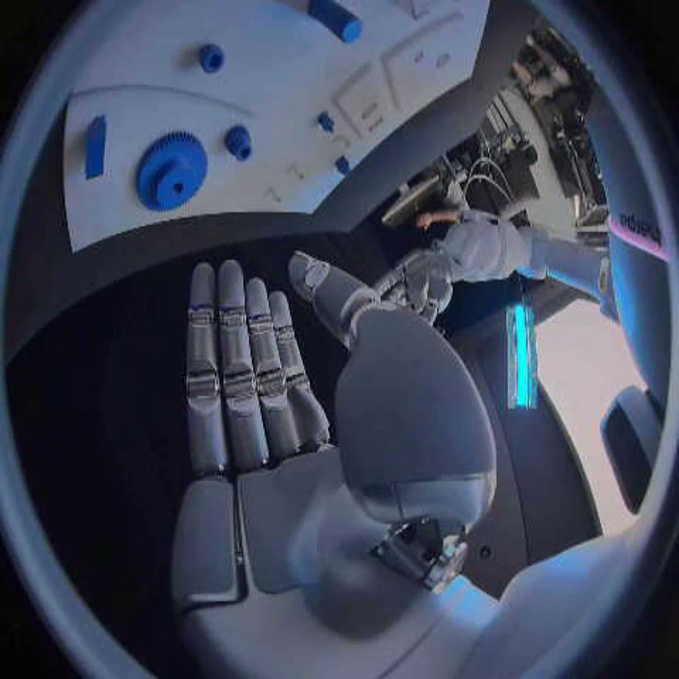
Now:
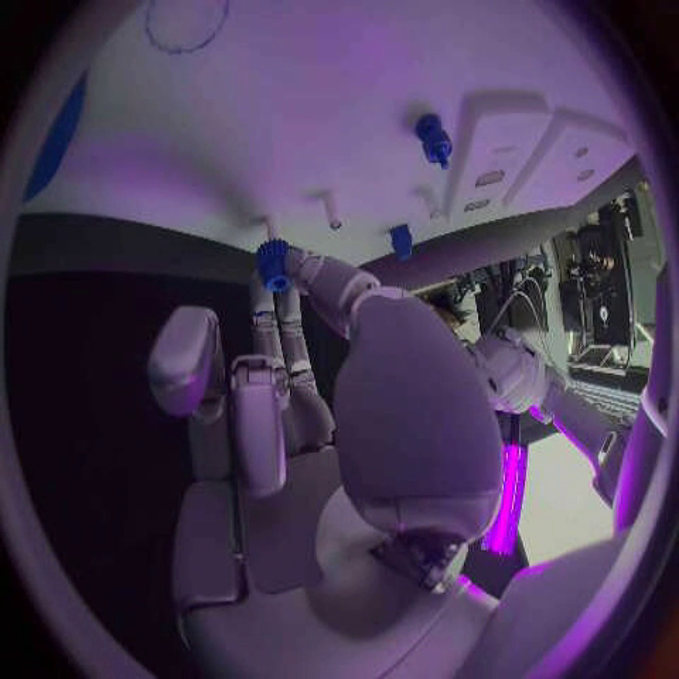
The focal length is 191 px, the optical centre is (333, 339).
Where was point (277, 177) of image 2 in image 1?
[269, 171]
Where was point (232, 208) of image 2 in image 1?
[253, 193]
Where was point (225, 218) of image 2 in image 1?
[250, 199]
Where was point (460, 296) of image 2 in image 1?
[445, 190]
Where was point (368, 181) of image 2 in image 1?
[308, 151]
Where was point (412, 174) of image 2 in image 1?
[328, 136]
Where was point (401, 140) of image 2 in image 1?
[314, 130]
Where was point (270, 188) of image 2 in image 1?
[267, 177]
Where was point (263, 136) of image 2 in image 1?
[261, 160]
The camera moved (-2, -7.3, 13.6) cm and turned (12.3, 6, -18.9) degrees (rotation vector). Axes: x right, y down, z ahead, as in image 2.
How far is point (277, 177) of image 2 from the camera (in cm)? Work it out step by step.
Match in image 1: (269, 171)
Lens distortion: too large to triangulate
Depth ≈ 8.6 cm
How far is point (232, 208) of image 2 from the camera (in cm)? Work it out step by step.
Match in image 1: (253, 193)
Lens distortion: too large to triangulate
Depth ≈ 9.5 cm
